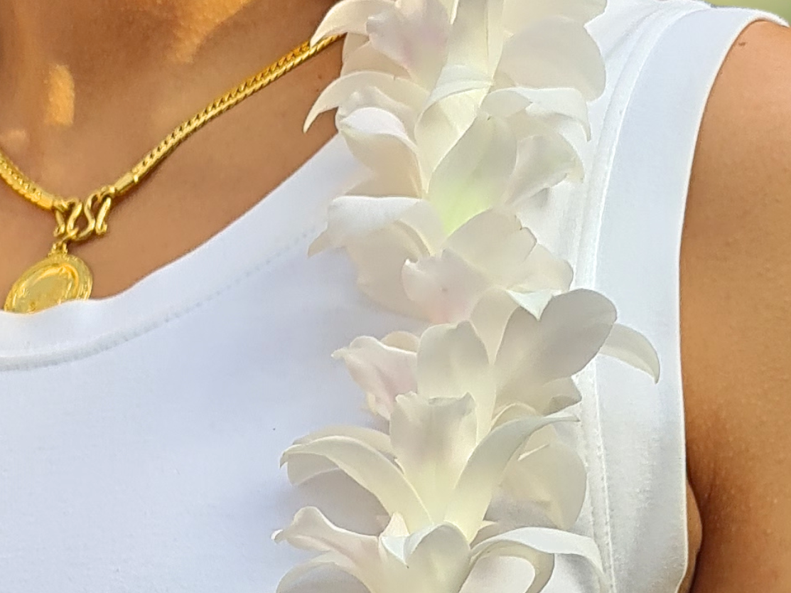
Can you tell how far the gold chain necklace is from the camera (centimeters)? Round it. Answer: roughly 77 cm
